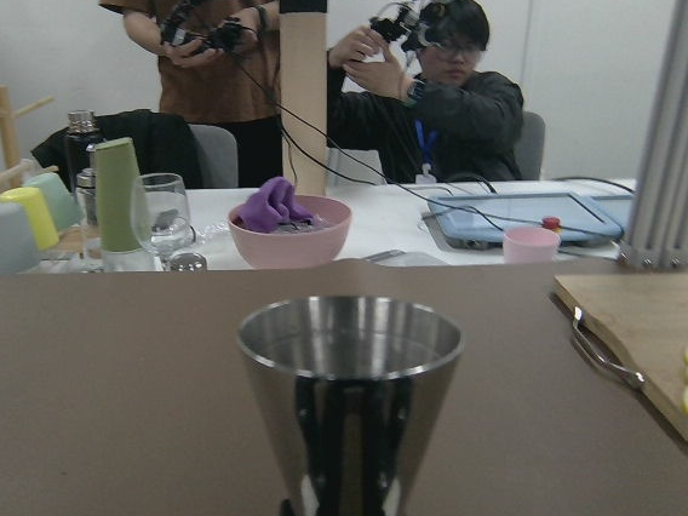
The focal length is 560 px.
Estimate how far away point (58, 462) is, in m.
0.389
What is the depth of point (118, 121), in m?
1.383
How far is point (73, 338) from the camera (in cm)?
53.8
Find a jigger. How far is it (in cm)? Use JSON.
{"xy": [377, 391], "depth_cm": 19.0}
